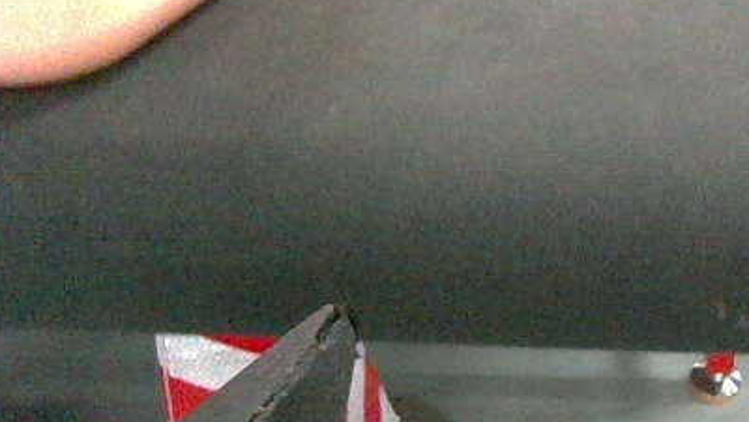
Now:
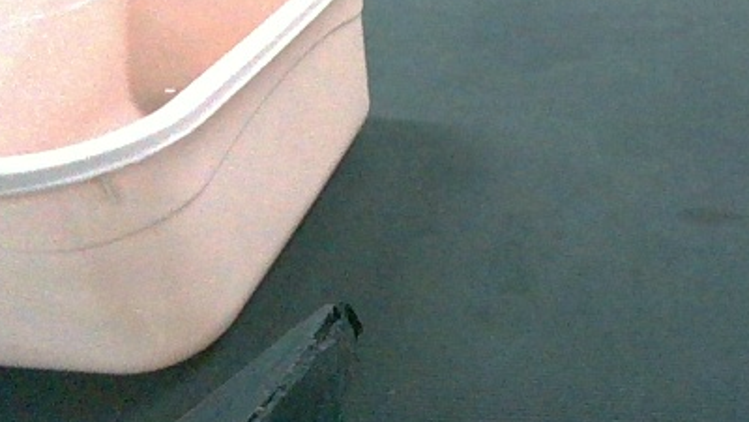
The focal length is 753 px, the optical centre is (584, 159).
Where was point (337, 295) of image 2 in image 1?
[273, 31]
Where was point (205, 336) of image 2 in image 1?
[90, 33]
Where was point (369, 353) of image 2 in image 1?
[306, 74]
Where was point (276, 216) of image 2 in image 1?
out of view
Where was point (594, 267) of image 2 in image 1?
[591, 12]
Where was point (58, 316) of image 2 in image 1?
out of view
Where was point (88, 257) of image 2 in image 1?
out of view
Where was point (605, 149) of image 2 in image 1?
out of view
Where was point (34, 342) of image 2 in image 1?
out of view
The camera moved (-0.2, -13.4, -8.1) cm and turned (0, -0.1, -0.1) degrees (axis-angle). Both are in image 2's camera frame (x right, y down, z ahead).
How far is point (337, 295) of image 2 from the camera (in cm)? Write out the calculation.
In image 1: (273, 31)
Lens distortion: small
Without the rotation = (273, 31) rotated by (0, 0.1, 0.1) degrees = (275, 31)
Shift in y = 31 - 295 = -264 px
Pixels from centre = 31 - 159 = -128 px
Depth = (focal length * move down - pixels from centre * move ahead) / shift = (753 * (-13.4) - (-128) * (-8.1)) / (-264) = (-10090.2 - 1036.8) / (-264) = -11127 / (-264) = 42.1 cm
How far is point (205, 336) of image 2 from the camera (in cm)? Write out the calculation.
In image 1: (90, 33)
Lens distortion: small
Without the rotation = (90, 33) rotated by (0, 0.1, 0.1) degrees = (92, 32)
Shift in y = 32 - 336 = -304 px
Pixels from centre = 32 - 159 = -127 px
Depth = (focal length * move down - pixels from centre * move ahead) / shift = (753 * (-13.4) - (-127) * (-8.1)) / (-304) = (-10090.2 - 1028.7) / (-304) = -11118.9 / (-304) = 36.6 cm
